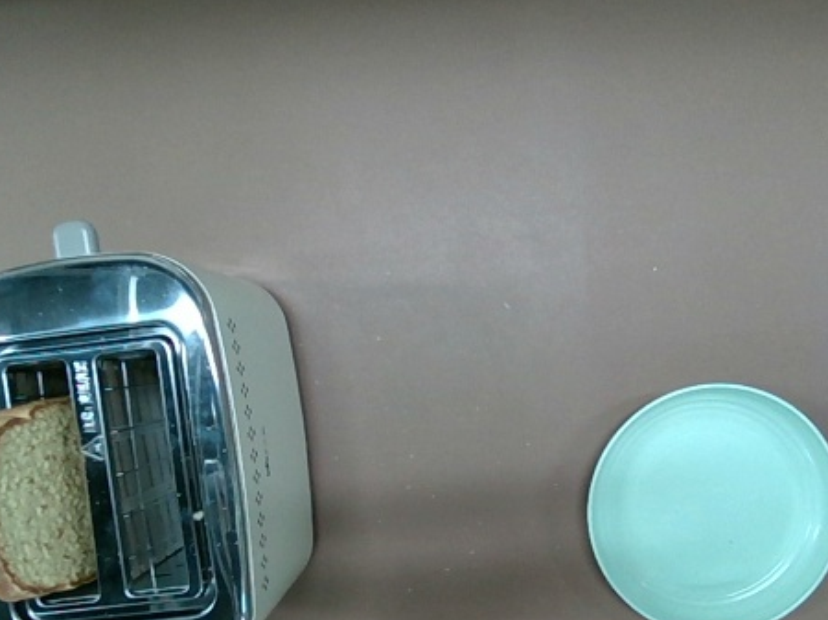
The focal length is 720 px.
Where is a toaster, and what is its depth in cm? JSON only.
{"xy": [172, 361], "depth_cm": 39.4}
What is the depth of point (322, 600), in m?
0.585
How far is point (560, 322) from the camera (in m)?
0.569
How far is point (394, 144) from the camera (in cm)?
56.5
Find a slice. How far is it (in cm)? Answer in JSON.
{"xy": [19, 481], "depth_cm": 37.5}
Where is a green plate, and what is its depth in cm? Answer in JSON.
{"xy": [714, 512], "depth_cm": 56.7}
